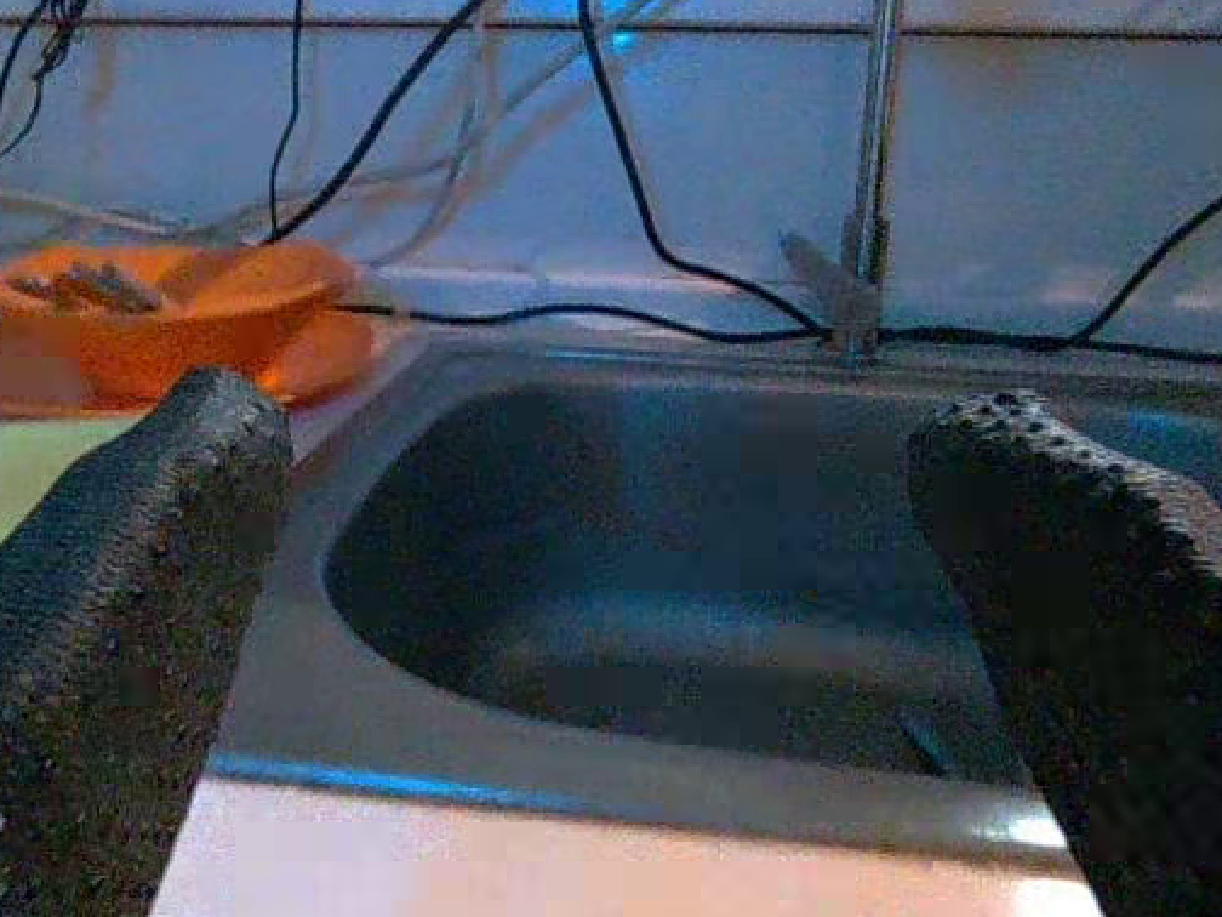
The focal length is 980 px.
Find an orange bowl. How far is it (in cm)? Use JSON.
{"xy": [214, 326], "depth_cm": 46.1}
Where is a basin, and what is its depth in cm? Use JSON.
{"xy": [602, 585], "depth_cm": 60.4}
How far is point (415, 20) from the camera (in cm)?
63.7
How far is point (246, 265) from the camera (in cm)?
60.3
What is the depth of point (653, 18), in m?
0.615
